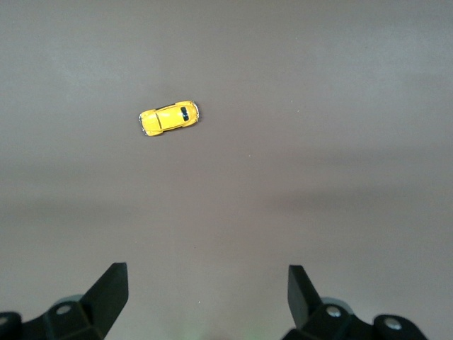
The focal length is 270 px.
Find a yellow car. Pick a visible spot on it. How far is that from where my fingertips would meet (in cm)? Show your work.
Where the fingertips would meet: pixel (210, 270), depth ≈ 16.4 cm
Yellow car: pixel (178, 115), depth ≈ 49.8 cm
Forward = object depth − fingertip depth = 49.8 − 16.4 = 33.4 cm
Right of the fingertips ≈ -7.9 cm
Down from the fingertips ≈ -16.1 cm
Straight-line distance = √(forward² + right² + down²) = √(33.4² + (-7.9)² + (-16.1)²) = 37.9 cm
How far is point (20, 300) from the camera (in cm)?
62.7
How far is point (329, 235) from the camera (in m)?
0.591
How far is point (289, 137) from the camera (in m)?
0.542
